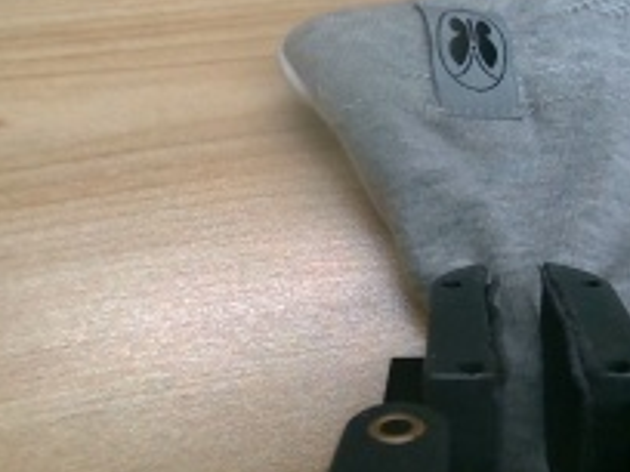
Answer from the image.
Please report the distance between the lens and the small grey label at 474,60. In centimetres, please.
About 11.6 centimetres from the camera.
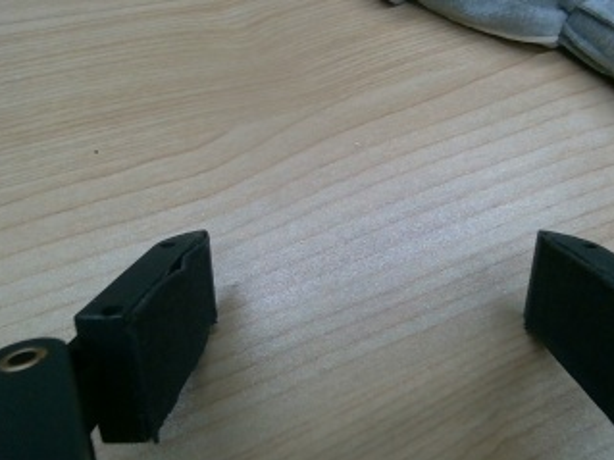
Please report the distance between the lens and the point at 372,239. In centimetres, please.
About 11.3 centimetres from the camera.
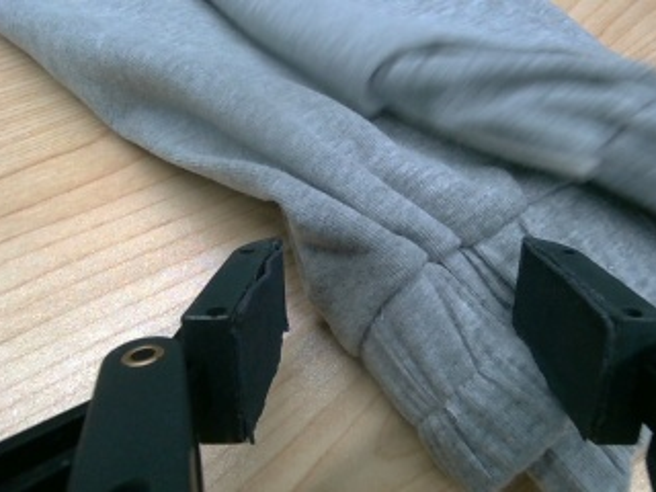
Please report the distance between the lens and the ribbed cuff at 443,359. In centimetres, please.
About 8.9 centimetres from the camera.
